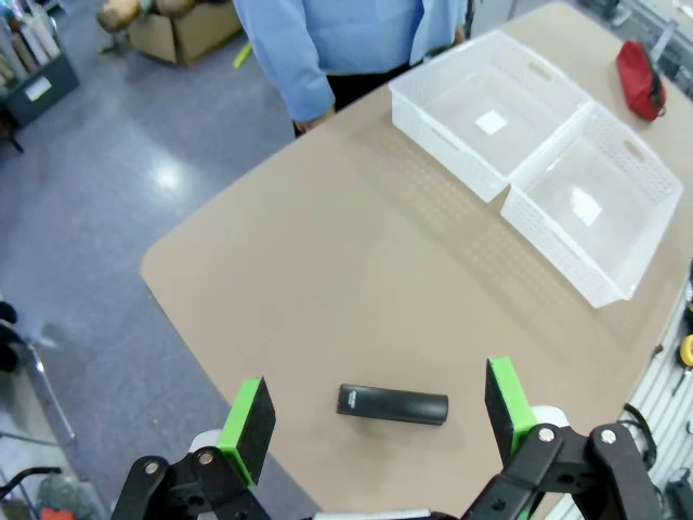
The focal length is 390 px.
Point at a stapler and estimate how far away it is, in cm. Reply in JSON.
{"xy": [392, 404], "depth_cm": 38.3}
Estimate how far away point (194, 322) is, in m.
0.458
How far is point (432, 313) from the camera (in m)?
0.466
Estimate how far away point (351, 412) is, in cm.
39.1
